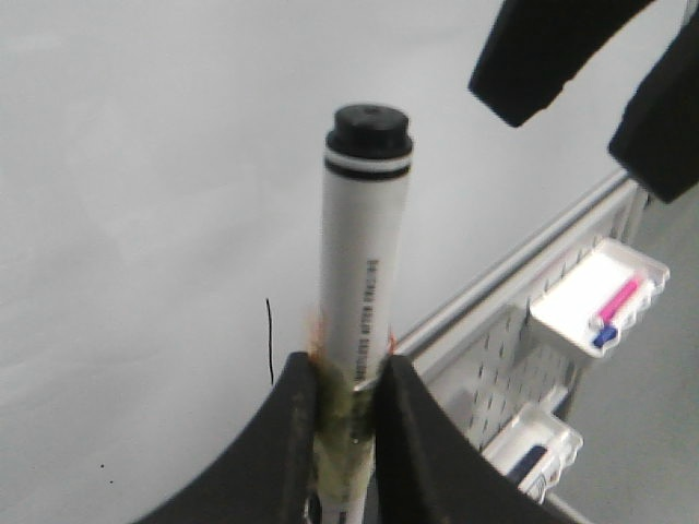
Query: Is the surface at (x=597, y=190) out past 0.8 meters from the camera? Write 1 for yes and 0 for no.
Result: 0
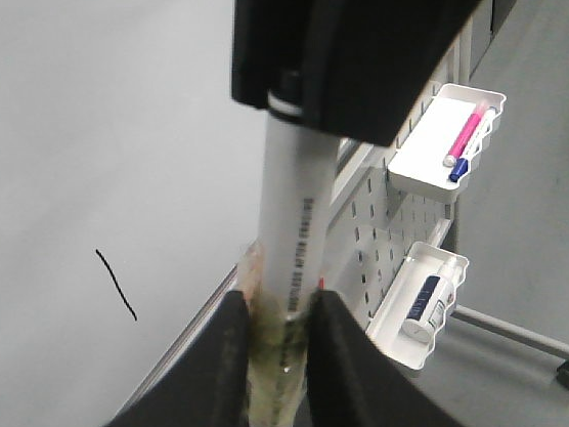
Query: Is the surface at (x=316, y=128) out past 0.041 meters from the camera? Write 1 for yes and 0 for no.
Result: 1
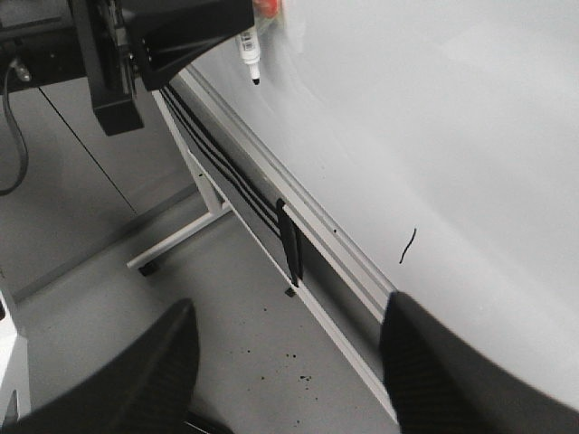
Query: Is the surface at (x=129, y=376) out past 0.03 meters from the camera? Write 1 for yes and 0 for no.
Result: 1
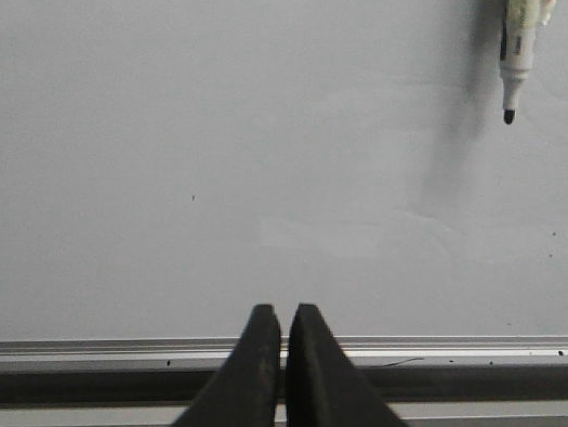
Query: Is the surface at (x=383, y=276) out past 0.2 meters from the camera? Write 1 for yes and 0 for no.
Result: 1
